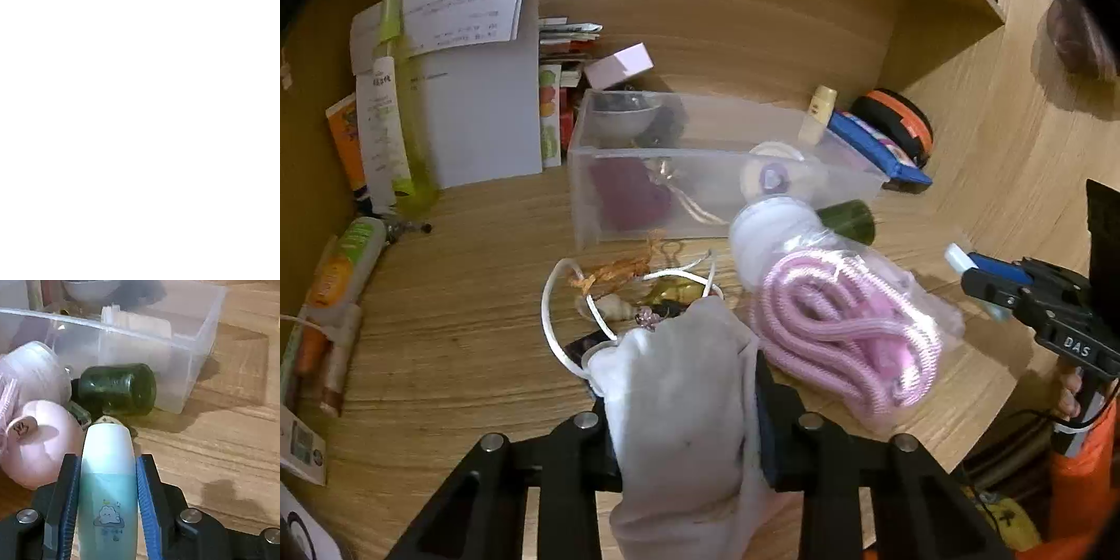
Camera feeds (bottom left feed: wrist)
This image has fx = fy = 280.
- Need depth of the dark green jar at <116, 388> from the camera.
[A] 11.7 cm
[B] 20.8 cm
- B
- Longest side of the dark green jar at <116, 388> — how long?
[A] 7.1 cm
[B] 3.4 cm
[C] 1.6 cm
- A
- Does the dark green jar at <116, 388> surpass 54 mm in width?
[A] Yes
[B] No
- B
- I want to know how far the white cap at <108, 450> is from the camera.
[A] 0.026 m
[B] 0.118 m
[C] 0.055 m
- B
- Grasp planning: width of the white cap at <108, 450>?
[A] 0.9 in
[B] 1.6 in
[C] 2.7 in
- A
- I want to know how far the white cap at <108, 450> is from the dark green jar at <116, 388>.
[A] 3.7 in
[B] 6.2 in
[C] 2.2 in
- A
